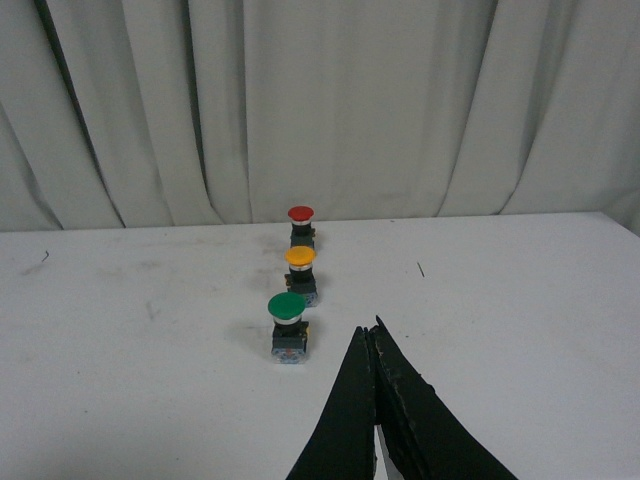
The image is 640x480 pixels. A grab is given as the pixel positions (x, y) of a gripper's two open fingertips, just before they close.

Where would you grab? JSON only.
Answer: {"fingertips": [[261, 324], [315, 328]]}

